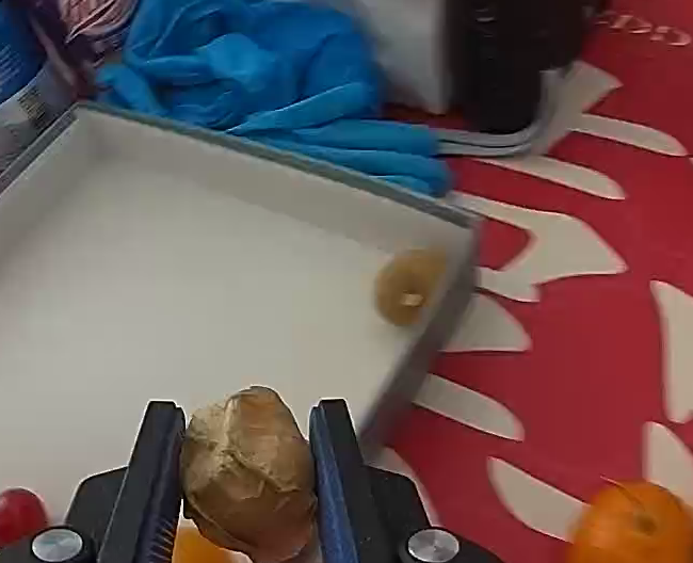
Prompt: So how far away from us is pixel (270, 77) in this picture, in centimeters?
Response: approximately 26.3 cm

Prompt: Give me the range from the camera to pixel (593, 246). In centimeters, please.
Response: approximately 23.5 cm

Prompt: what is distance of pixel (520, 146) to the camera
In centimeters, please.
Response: approximately 26.2 cm

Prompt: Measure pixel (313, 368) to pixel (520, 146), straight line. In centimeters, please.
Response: approximately 12.5 cm

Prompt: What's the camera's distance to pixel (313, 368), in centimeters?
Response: approximately 22.2 cm

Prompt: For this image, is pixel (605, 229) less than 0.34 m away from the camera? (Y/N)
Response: Y

